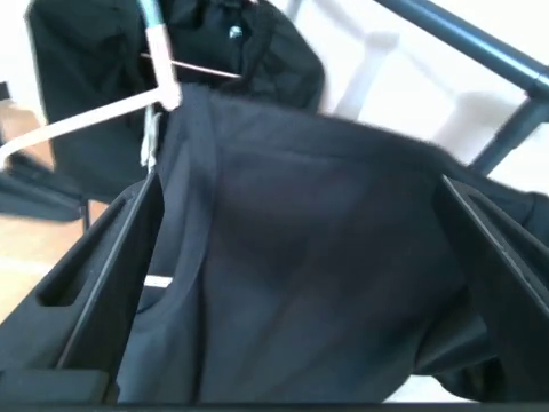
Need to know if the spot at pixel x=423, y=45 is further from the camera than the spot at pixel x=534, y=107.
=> Yes.
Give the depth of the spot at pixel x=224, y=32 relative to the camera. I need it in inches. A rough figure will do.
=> 21 inches.
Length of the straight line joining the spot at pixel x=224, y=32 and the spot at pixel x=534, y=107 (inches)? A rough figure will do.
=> 16 inches.
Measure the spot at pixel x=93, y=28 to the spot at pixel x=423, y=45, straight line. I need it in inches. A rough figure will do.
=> 17 inches.
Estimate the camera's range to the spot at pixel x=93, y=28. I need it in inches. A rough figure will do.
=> 20 inches.
